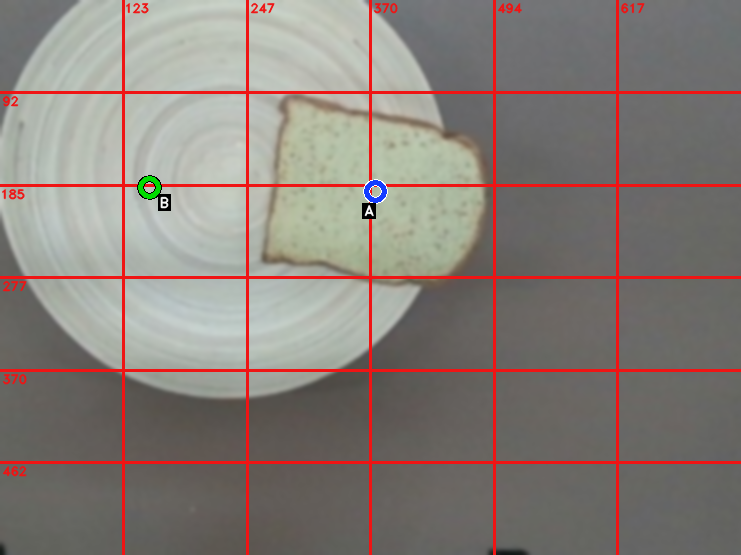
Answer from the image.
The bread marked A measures 0.141 metres across.
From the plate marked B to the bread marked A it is 0.159 metres.
